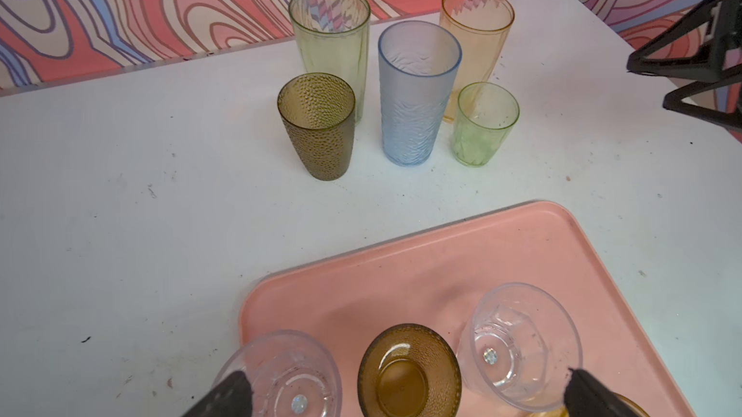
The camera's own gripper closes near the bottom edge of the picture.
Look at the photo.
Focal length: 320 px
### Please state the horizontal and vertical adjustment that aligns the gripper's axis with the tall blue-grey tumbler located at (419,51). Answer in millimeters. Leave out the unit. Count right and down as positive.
[18, -72]

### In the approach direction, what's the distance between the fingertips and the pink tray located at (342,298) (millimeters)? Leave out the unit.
195

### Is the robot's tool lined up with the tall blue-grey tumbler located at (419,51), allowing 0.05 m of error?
nope

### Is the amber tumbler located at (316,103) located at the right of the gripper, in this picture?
nope

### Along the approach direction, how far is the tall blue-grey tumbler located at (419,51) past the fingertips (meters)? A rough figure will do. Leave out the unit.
0.33

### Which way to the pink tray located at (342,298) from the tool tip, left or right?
left

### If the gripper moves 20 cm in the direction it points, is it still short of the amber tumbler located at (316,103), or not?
yep

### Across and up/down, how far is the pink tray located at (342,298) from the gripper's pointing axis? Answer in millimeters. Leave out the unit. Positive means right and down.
[-63, 136]

